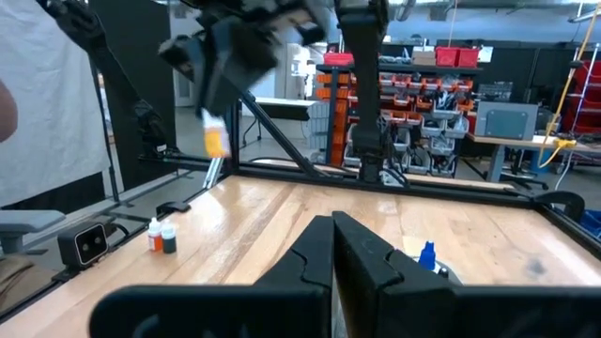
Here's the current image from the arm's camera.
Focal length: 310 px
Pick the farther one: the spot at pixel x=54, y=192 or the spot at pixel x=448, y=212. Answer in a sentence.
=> The spot at pixel x=54, y=192 lies farther out.
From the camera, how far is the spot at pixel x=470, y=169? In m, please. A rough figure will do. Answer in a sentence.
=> I'd say 3.4 m.
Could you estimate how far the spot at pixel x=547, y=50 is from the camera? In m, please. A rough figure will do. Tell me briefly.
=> 3.6 m from the camera.
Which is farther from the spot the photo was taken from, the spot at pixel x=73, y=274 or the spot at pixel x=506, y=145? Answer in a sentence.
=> The spot at pixel x=506, y=145 sits farther back.
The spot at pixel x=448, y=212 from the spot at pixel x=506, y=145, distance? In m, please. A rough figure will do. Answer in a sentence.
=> That's roughly 1.7 m.
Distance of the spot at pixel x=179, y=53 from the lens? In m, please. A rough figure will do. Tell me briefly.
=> Around 0.3 m.
